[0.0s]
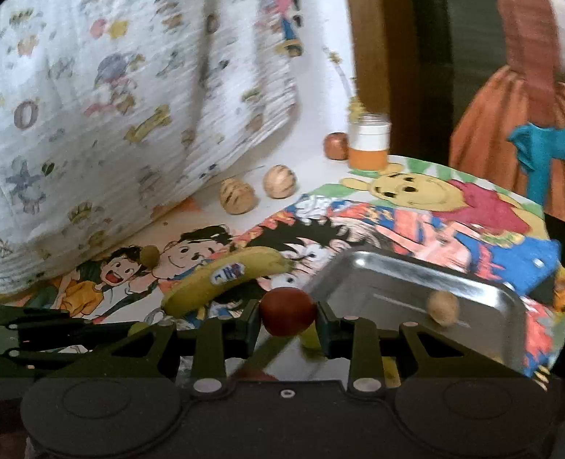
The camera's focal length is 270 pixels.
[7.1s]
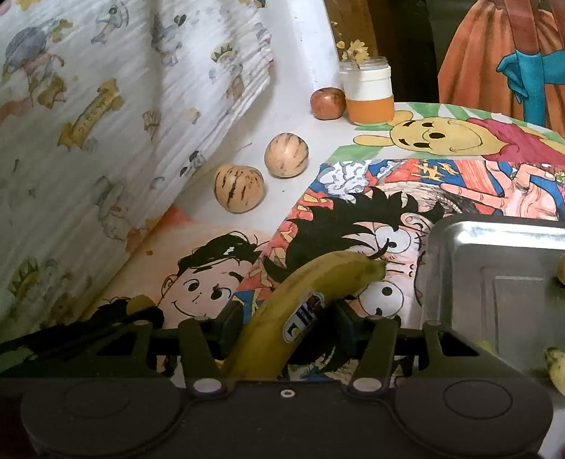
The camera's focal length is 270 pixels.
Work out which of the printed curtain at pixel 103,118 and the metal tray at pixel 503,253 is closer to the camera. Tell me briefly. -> Closer: the metal tray
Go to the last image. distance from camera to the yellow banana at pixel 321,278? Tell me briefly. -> Estimated at 15 centimeters.
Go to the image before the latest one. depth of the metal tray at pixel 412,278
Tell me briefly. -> About 24 centimeters.
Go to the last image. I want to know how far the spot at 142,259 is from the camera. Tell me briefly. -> Its depth is about 25 centimeters.
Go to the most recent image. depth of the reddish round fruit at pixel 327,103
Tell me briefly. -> The depth is 43 centimeters.
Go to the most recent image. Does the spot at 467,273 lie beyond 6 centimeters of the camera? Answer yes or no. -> Yes
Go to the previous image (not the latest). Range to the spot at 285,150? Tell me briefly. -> I'd estimate 54 centimeters.
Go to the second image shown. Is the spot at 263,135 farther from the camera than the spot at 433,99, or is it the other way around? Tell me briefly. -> The more distant is the spot at 433,99.
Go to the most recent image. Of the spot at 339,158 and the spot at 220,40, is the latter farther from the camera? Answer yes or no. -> No
